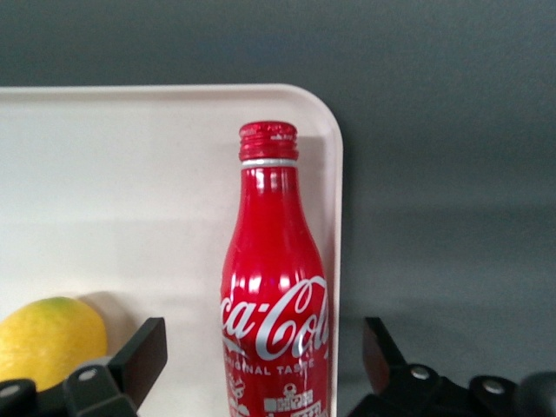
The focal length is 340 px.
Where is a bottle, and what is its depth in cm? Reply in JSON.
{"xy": [274, 287], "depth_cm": 14.2}
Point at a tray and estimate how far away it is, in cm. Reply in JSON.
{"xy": [131, 174], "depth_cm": 19.8}
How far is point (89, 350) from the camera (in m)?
0.17
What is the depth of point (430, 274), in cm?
19.0
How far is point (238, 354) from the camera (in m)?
0.15
